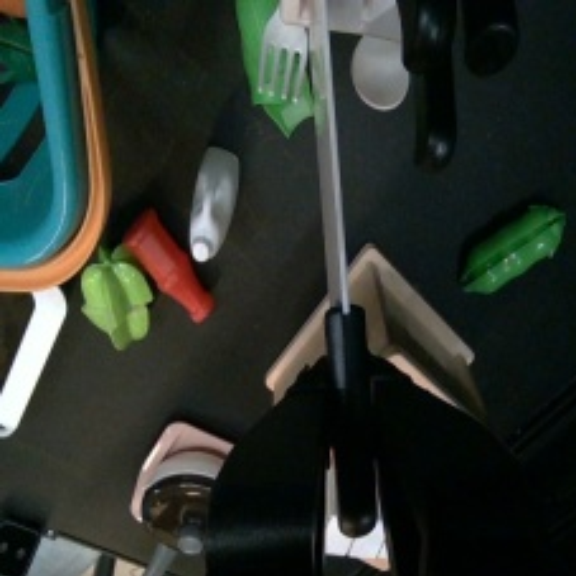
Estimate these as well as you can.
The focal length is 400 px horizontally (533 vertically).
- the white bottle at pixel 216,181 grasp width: 1.0 inches
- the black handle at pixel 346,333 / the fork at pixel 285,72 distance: 7.3 inches
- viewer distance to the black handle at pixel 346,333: 4.4 inches
